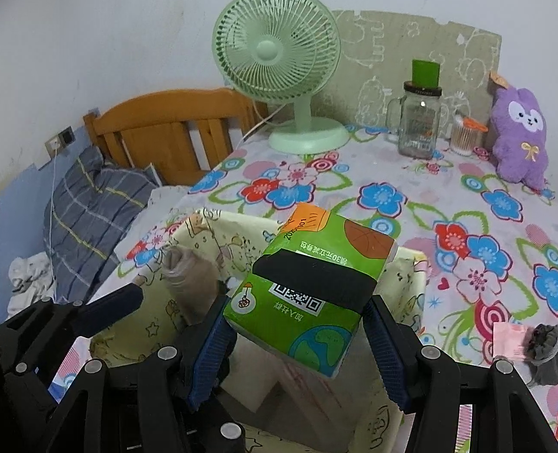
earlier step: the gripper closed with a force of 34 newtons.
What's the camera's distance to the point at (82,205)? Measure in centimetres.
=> Around 80.6 cm
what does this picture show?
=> a black gripper is holding a shiny green and orange package over a fabric-lined bin on a flowery tablecloth.
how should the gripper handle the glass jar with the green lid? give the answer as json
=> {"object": "glass jar with green lid", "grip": "gentle but firm, around the body", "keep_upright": true, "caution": "glass can break, so don't squeeze hard or drop it"}
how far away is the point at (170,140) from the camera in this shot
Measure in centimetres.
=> Around 82.9 cm
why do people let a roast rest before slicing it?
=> resting helps the meat hold on to more of its juices when it's cut.
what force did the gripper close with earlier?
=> it closed with a force of 34 newtons.
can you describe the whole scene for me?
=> a table with a colorful floral cloth holds a fabric bin, a pale green fan, a glass jar and a purple plush toy. black gripper fingers hold a shiny package above the bin. a wooden chair back and a patterned wall are behind the table.
